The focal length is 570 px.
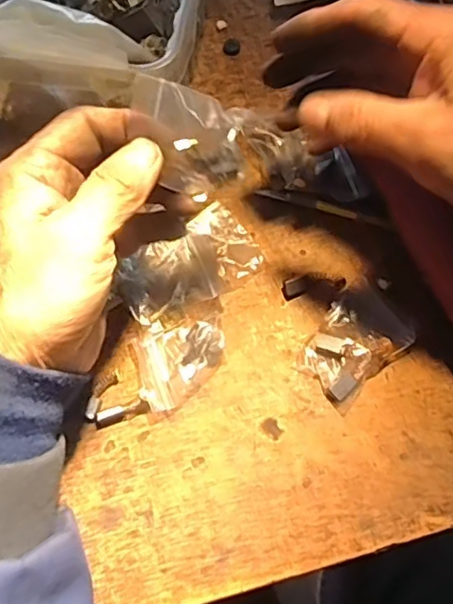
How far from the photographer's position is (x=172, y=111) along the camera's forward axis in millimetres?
254

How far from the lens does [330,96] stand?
256 mm

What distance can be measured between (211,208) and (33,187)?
0.148 meters

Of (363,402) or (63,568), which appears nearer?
(63,568)

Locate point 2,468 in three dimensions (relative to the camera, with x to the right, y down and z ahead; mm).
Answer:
(-91, 67, 244)

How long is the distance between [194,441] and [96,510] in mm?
63

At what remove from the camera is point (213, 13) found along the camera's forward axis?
442 mm

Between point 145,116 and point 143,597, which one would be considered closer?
point 145,116

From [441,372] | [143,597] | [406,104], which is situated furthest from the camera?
[441,372]

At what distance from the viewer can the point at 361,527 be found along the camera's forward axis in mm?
311

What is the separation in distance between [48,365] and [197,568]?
0.140 meters

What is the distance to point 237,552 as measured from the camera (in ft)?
1.018

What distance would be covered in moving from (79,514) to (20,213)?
16.9 cm

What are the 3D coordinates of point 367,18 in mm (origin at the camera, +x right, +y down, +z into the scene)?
(64, -128, 245)

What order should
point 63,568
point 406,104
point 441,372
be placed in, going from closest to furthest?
point 406,104, point 63,568, point 441,372

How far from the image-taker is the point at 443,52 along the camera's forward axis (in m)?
0.231

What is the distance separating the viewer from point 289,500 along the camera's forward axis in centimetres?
31.8

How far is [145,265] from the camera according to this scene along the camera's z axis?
1.176 ft

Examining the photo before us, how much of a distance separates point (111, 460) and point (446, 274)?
0.214 m

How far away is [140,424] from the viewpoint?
1.098ft

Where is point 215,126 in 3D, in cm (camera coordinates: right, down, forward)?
(-0.5, -8.2, 26.1)

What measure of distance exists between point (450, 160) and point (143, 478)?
23.1 cm
